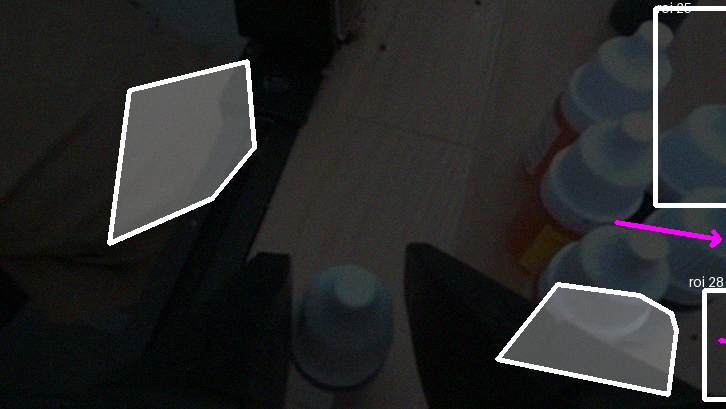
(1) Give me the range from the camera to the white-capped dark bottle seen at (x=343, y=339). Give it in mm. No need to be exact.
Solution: 110 mm
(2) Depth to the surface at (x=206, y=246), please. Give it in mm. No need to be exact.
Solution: 144 mm
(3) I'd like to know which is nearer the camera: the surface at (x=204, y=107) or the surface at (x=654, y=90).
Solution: The surface at (x=654, y=90)
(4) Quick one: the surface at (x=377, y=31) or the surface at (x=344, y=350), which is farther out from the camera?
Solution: The surface at (x=377, y=31)
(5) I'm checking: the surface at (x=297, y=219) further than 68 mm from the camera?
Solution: Yes
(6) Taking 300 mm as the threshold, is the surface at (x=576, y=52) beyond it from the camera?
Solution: No
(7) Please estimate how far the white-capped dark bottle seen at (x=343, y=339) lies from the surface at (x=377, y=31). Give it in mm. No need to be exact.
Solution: 102 mm
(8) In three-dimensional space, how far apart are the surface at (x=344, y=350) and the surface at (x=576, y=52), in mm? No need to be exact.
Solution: 118 mm
